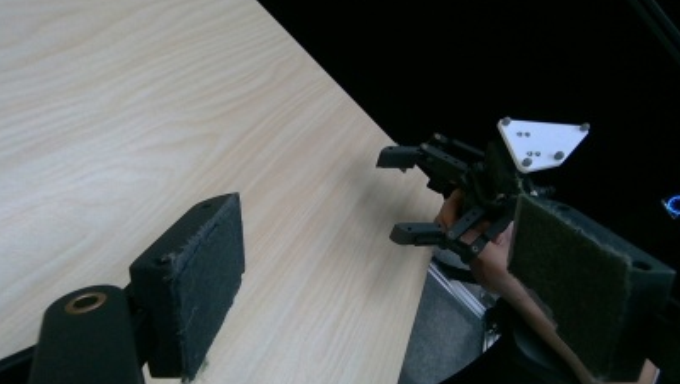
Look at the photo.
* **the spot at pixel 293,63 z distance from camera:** 0.436 m
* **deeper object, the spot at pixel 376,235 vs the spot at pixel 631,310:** the spot at pixel 376,235
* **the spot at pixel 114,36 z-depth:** 0.295 m
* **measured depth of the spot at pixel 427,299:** 1.378 m
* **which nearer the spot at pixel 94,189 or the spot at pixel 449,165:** the spot at pixel 94,189
